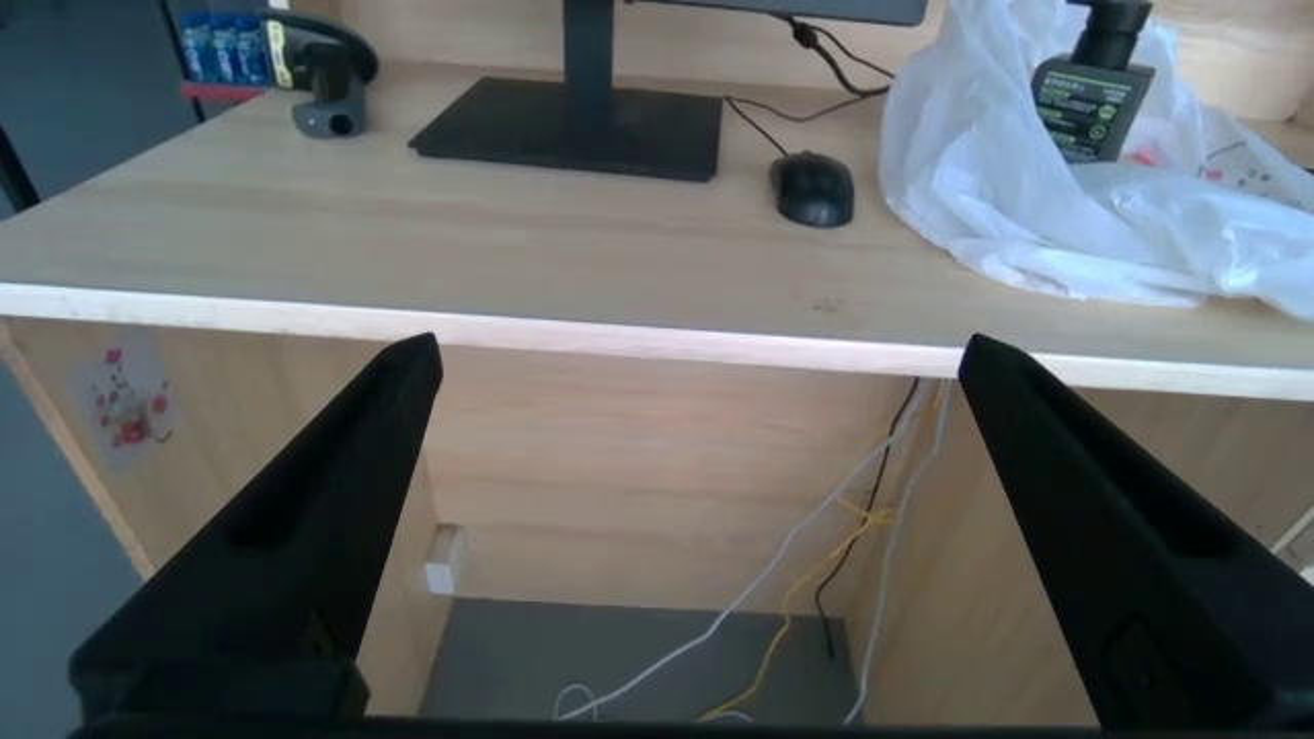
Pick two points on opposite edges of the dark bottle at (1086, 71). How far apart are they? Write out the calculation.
Physical span ≈ 5.6 cm
Opposite edges: (1055, 58), (1142, 96)
Span in the image = √((1142 − 1055)² + (96 − 58)²) = 95 px
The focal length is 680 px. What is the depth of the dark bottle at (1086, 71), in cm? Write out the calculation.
Depth = focal length × physical span ÷ span in the image = 680 × 5.6 ÷ 95 = 40.1 cm
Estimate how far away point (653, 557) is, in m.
1.180
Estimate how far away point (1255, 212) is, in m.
0.323
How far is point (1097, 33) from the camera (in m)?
0.418
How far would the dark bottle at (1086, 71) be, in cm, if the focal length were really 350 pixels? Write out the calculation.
Depth = focal length × physical span ÷ span in the image = 350 × 5.6 ÷ 95 = 20.6 cm
